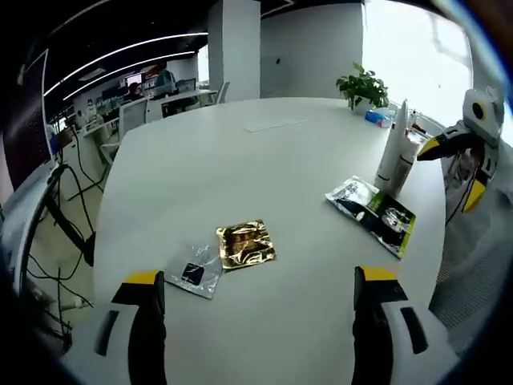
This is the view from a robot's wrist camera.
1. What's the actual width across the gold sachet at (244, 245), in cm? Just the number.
6.4
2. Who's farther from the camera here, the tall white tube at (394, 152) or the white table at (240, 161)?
white table
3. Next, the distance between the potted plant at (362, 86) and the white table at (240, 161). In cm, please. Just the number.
98.0
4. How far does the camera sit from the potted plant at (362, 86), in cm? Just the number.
75.2
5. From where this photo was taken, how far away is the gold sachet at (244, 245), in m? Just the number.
0.198
